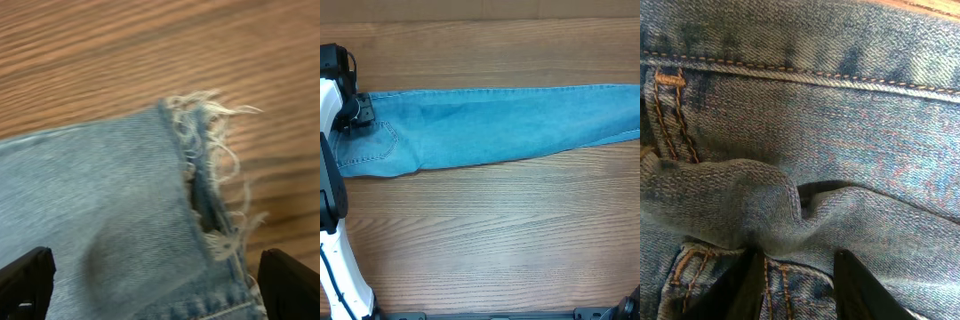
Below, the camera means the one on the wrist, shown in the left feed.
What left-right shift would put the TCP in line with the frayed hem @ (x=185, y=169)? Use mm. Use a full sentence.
The lateral shift required before the jaws line up with the frayed hem @ (x=185, y=169) is 15 mm right.
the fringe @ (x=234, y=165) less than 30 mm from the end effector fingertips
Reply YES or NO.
NO
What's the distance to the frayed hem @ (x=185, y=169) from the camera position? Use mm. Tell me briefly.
The frayed hem @ (x=185, y=169) is at a depth of 152 mm.
